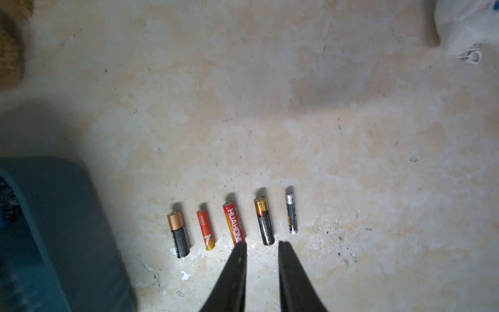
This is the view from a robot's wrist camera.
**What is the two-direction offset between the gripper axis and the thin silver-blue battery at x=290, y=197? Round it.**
right by 3 centimetres, down by 4 centimetres

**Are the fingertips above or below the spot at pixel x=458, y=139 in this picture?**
below

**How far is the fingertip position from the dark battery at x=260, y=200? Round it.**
9 centimetres

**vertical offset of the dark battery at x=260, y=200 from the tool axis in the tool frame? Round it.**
down by 4 centimetres

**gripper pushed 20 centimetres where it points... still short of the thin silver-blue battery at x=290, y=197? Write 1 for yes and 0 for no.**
0

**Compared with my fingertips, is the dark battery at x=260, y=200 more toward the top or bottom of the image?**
top

